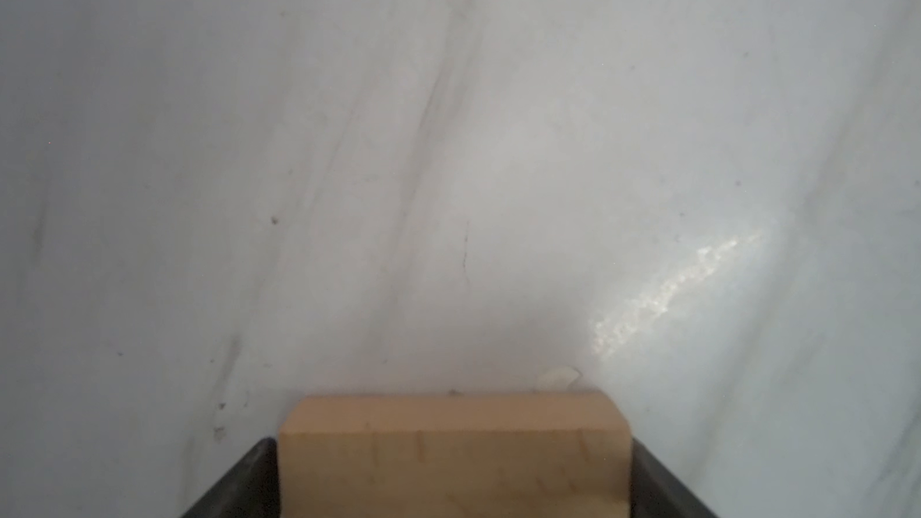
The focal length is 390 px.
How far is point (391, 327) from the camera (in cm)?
9.6
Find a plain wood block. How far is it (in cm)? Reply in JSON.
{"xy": [506, 465], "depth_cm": 8.4}
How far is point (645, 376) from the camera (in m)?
0.097
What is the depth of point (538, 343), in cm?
9.6
